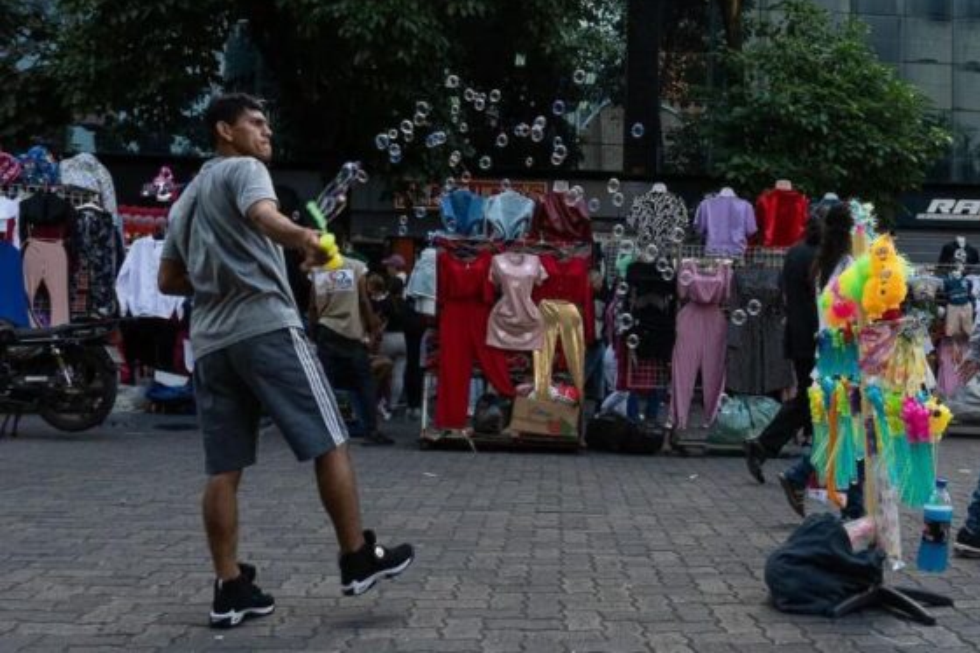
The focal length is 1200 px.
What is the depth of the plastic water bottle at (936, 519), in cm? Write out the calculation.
Edges: (940, 478), (931, 572)
Real span ≈ 38.0 cm
Span in pixels = √((940 - 931)² + (572 - 478)²) = 94 px
Distance = focal length × real span / span in pixels = 1200 × 38.0 / 94 = 485.1 cm
